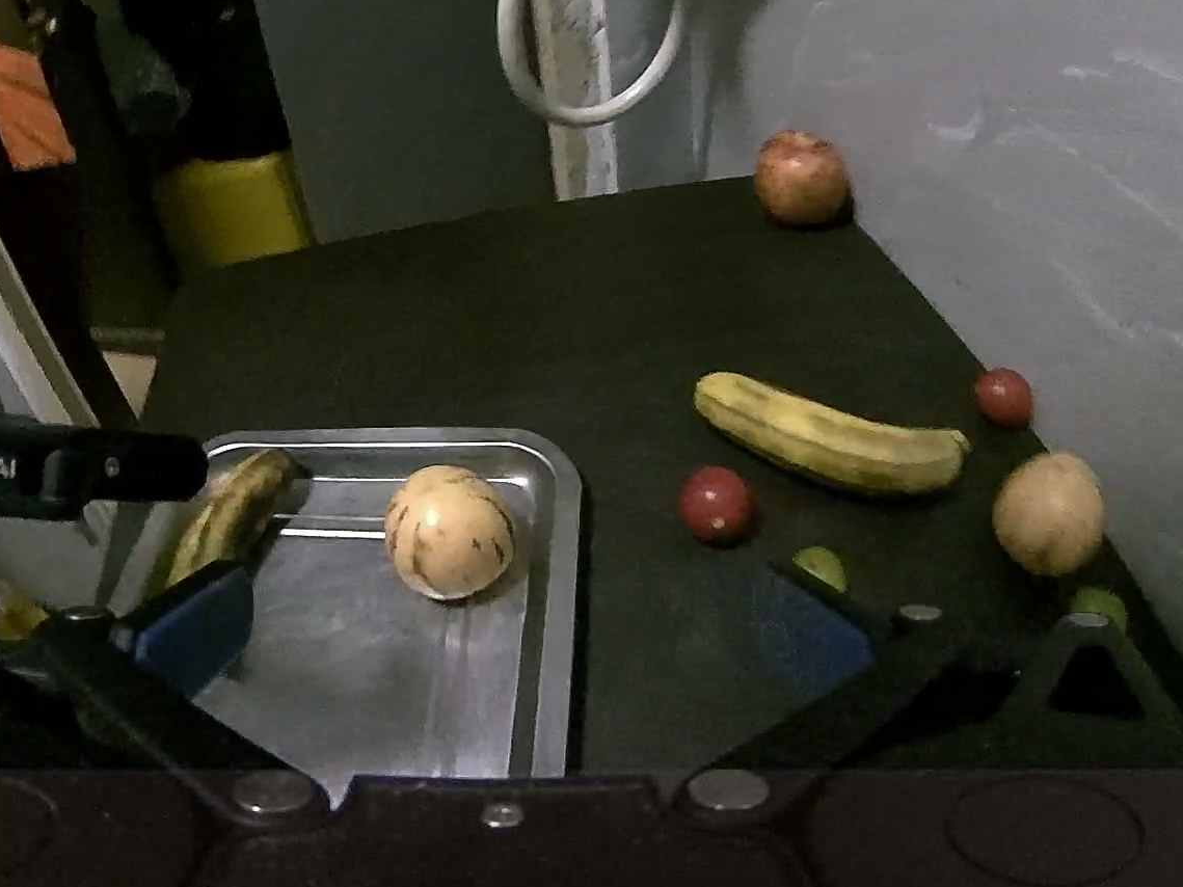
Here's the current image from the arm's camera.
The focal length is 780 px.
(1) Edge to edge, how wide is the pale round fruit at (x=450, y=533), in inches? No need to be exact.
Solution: 2 in
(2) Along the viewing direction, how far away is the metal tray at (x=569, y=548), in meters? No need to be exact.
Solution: 0.31 m
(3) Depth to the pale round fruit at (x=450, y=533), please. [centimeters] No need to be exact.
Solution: 29 cm
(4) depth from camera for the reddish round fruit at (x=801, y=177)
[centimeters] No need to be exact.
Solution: 46 cm
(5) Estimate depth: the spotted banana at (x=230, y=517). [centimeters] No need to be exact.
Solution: 33 cm
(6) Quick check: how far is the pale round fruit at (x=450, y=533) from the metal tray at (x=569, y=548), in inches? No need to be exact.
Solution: 2 in
